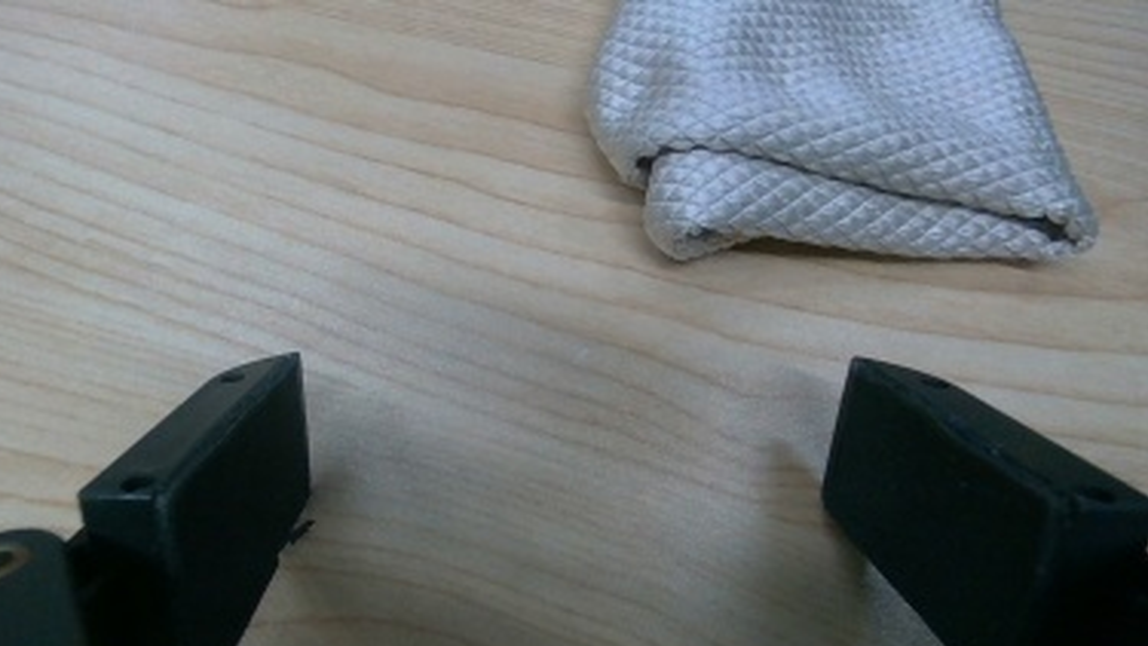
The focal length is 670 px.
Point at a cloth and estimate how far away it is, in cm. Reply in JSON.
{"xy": [837, 127], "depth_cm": 11.2}
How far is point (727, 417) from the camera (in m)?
0.11
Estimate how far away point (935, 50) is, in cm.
12.8
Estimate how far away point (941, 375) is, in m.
0.11
